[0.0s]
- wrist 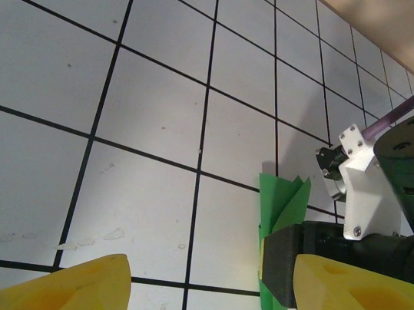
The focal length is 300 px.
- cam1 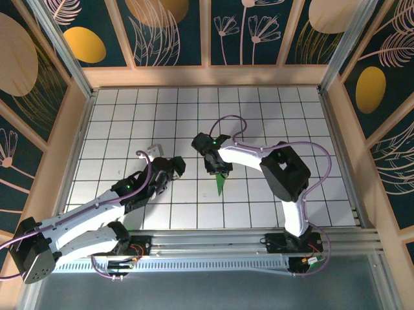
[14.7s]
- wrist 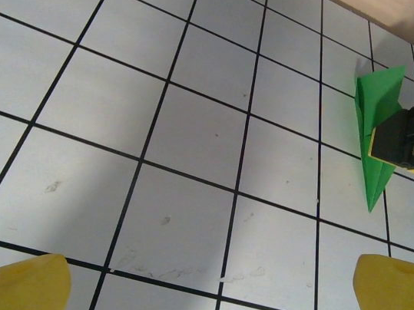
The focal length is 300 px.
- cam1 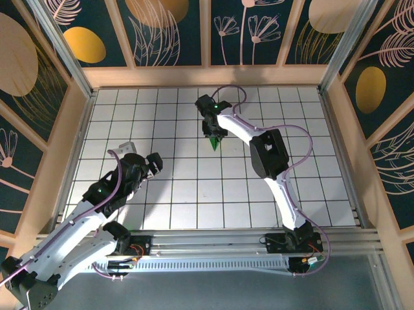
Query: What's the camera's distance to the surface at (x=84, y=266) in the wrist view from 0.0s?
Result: 81 mm.
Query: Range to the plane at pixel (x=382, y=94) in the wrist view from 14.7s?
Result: 409 mm.
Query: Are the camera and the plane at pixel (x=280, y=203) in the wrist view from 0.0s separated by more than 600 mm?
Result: No.
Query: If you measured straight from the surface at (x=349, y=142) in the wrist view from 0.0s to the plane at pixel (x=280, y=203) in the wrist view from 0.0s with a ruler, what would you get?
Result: 120 mm.
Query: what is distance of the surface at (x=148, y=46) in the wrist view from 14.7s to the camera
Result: 343 mm.
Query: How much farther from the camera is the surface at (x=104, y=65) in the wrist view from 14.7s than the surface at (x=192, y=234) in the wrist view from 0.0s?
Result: 53 mm.
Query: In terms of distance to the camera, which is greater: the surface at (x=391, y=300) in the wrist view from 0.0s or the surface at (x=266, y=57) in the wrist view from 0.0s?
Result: The surface at (x=266, y=57) in the wrist view from 0.0s.
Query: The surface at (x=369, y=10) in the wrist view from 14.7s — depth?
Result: 550 mm.
